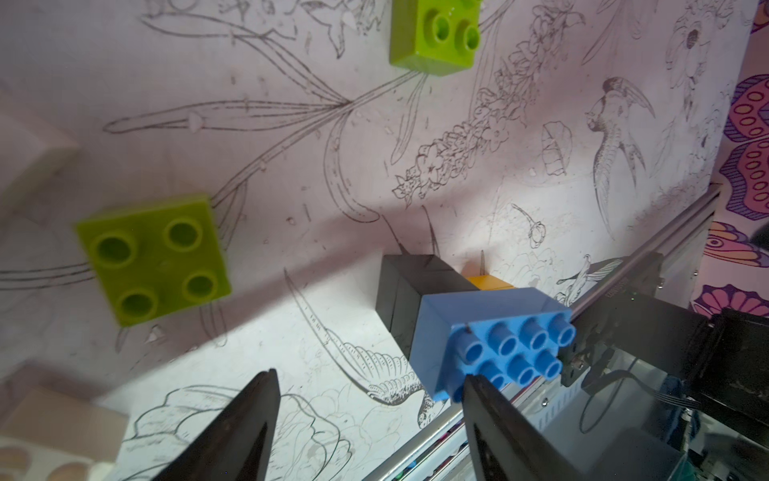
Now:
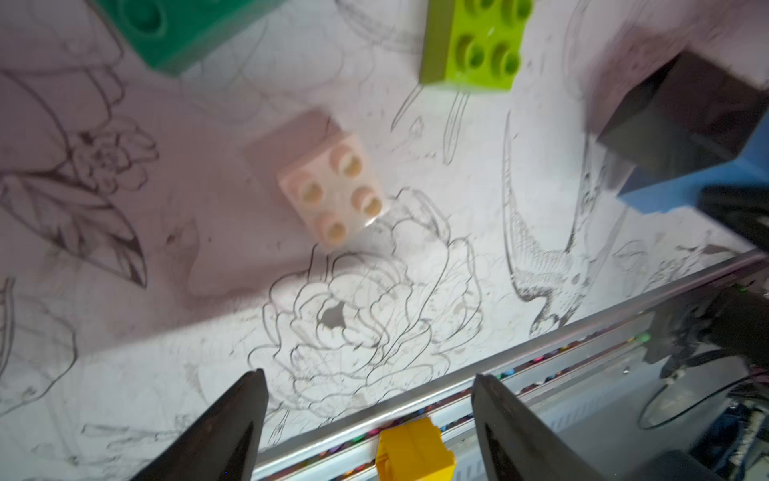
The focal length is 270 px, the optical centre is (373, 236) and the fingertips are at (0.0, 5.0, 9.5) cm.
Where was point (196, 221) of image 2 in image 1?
out of view
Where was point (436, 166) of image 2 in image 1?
[207, 355]
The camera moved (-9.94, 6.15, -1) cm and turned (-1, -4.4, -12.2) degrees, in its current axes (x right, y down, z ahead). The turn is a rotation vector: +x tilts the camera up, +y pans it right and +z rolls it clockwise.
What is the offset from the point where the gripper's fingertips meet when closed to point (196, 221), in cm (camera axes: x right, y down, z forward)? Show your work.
In image 1: out of view, so can't triangulate
Estimated depth ~ 10.3 cm
Right of the camera = (x - centre x) * depth / focal length = (196 - 373) * 10.3 / 270 = -6.8 cm
Down from the camera = (y - centre y) * depth / focal length = (221 - 236) * 10.3 / 270 = -0.6 cm
From the fingertips = (right, down, depth) - fingertips = (-6.8, -0.6, 10.3) - (0.0, 5.0, 9.5) = (-6.8, -5.6, 0.8) cm
Would the fingertips close on that exact spot? no
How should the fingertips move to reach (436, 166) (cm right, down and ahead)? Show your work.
In image 1: (207, 355)
Lens distortion: small
Without the rotation = (207, 355) rotated by (1, 4.4, 12.2) degrees = (216, 311)
Shift in x = 216 - 436 = -220 px
Pixels from centre = 216 - 373 = -157 px
Depth = (focal length * move right - pixels from centre * move ahead) / shift = (270 * (-9.94) - (-157) * (-1)) / (-220) = (-2683.8 - 157) / (-220) = -2840.8 / (-220) = 12.9 cm
Right of the camera ~ 3.0 cm
Down from the camera ~ -3.1 cm
From the fingertips = (right, down, depth) - fingertips = (3.0, -3.1, 12.9) - (0.0, 5.0, 9.5) = (3.0, -8.1, 3.4) cm
Would the fingertips close on that exact spot? no
